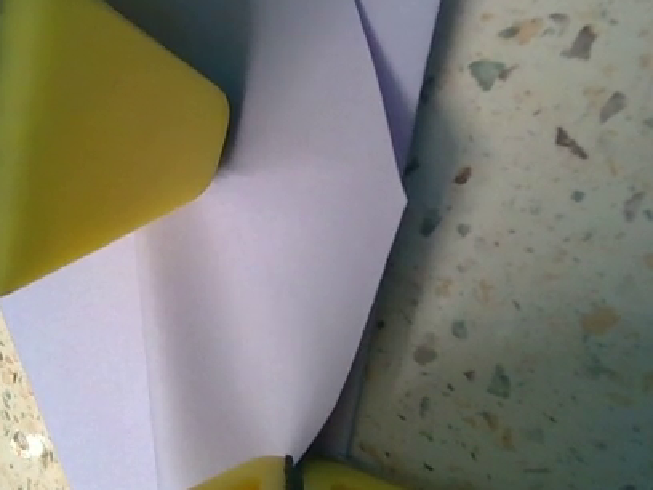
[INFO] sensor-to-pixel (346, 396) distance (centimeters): 8.8
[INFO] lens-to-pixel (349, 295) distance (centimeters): 8.4
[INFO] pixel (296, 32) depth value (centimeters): 8.2
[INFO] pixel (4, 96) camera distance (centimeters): 5.5
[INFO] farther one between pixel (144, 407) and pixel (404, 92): pixel (144, 407)
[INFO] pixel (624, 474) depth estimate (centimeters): 7.0
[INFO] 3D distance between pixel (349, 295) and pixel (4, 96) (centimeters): 4.8
